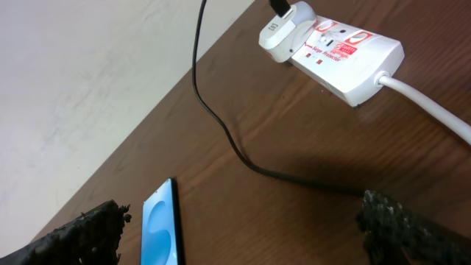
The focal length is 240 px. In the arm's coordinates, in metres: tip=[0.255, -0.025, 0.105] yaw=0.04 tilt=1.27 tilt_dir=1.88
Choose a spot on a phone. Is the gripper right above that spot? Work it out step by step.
Phone: pixel (163, 239)
Going straight down, the gripper lands: below the image
Error right in the image ≈ -0.212 m
Error up in the image ≈ 0.064 m
Image right, in the arm's axes = (cos(yaw), sin(yaw)) = (cos(0.04), sin(0.04)) = (0.999, 0.040)
Image up, in the arm's axes = (-sin(yaw), cos(yaw)) = (-0.040, 0.999)
Move = error right × image right + error up × image up = -0.212 × (0.999, 0.040) + 0.064 × (-0.040, 0.999) = (-0.214, 0.055) m
Goal = tip + move = (0.255, -0.025) + (-0.214, 0.055) = (0.041, 0.030) m
Distance to move = √((-0.214)² + 0.055²) = 0.221 m
Lined up (within 0.02 m)? 0.221 ≥ 0.02, so no
